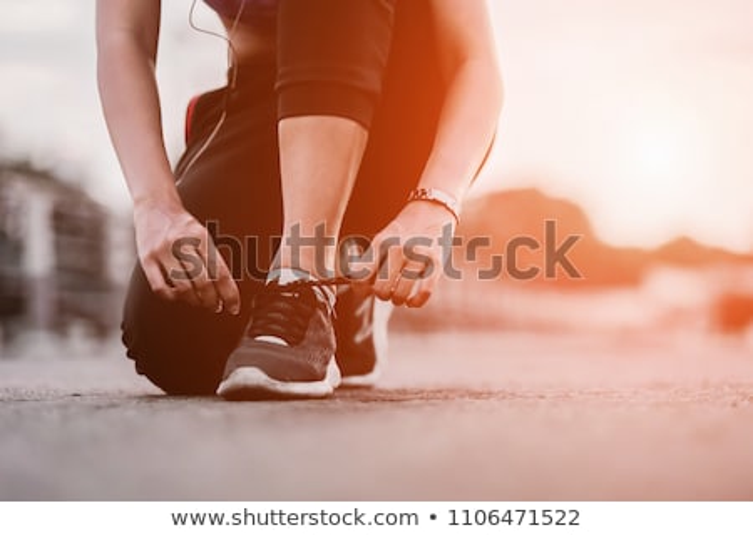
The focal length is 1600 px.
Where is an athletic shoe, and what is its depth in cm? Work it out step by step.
Location: (285, 346)
Opposite edges: (253, 398), (322, 288)
Size in pixels = √((322 - 253)² + (398 - 288)²) = 130 px
Physical size ≈ 12.5 cm
Distance from the camera = focal length · physical size / size in pixels = 1600 · 12.5 / 130 = 153.8 cm
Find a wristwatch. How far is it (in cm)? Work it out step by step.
Location: (437, 199)
Opposite edges: (414, 189), (459, 209)
Size in pixels = √((459 - 414)² + (209 - 189)²) = 49 px
Physical size ≈ 4.8 cm
Distance from the camera = focal length · physical size / size in pixels = 1600 · 4.8 / 49 = 156.7 cm
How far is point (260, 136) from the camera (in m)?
1.80
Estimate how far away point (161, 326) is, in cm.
175.9
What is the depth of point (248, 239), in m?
1.78
